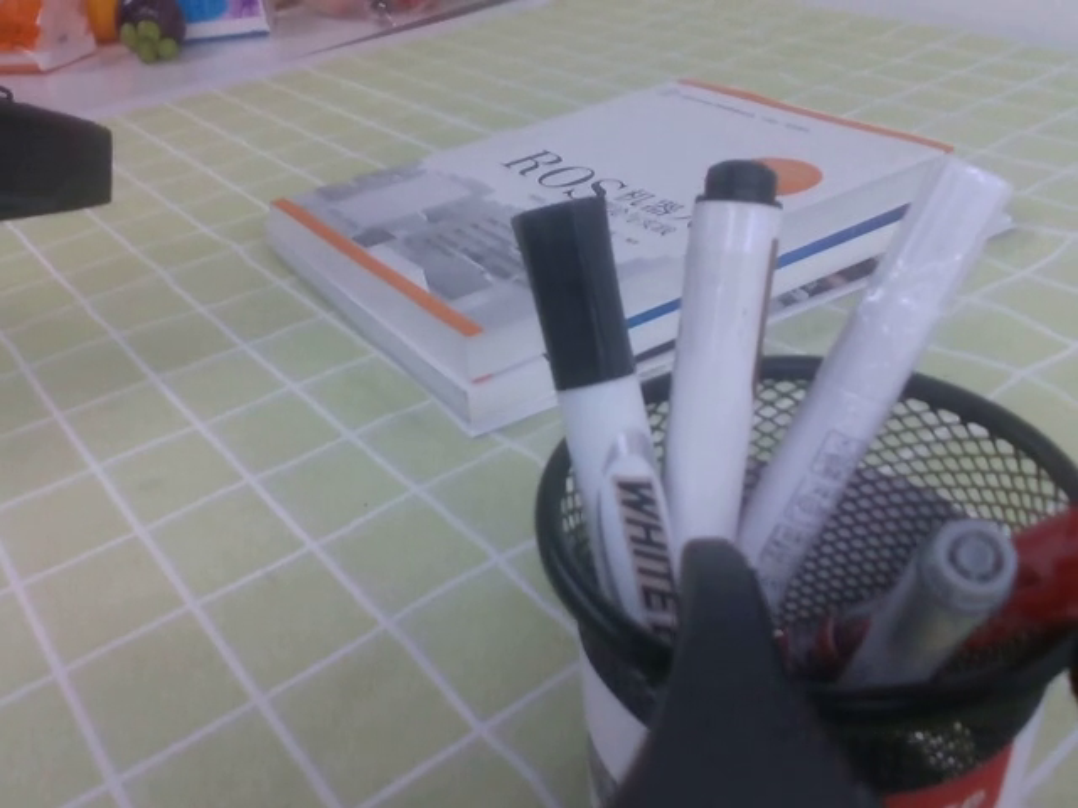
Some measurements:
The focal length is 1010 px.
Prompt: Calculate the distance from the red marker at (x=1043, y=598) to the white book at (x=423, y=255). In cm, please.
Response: 31.8

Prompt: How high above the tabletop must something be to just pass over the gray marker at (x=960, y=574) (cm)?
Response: 13.3

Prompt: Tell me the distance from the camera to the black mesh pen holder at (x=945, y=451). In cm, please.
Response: 19.5

